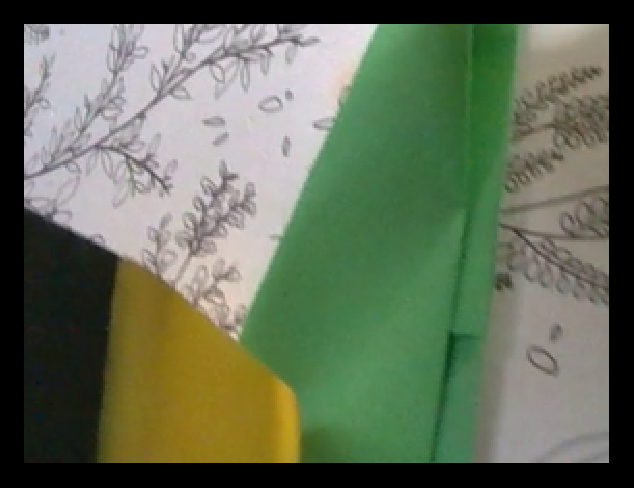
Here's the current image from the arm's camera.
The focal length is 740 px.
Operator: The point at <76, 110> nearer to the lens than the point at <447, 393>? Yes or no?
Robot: no
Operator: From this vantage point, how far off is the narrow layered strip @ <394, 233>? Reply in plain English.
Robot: 112 millimeters, roughly.
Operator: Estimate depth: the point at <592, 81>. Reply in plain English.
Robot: It's about 99 millimeters away.
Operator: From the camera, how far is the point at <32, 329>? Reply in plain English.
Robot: Roughly 75 millimeters from the viewpoint.
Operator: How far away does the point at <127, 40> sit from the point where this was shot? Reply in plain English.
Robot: It's about 167 millimeters away.
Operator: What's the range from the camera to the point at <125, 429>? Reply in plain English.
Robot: Close to 77 millimeters.
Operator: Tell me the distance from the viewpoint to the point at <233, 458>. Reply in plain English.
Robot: The point at <233, 458> sits about 91 millimeters away.
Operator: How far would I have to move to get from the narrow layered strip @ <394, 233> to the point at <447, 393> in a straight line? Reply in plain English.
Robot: It comes to 26 millimeters.
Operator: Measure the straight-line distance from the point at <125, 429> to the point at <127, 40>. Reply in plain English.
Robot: Around 113 millimeters, point to point.
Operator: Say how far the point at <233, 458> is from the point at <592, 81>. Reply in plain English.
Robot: That's roughly 69 millimeters.
